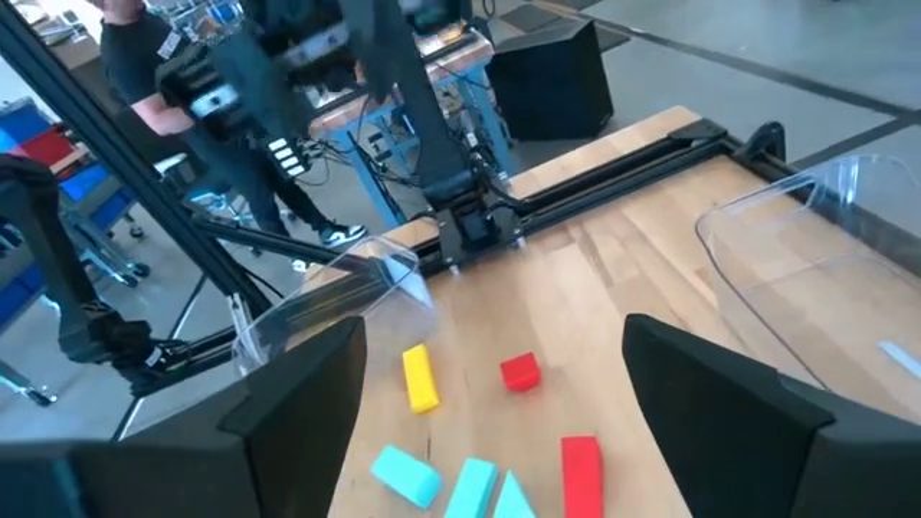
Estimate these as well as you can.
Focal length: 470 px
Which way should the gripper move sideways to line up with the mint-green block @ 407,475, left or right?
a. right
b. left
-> b. left
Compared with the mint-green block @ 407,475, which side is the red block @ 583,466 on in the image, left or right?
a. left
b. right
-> b. right
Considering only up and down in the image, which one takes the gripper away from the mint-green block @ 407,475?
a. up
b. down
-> a. up
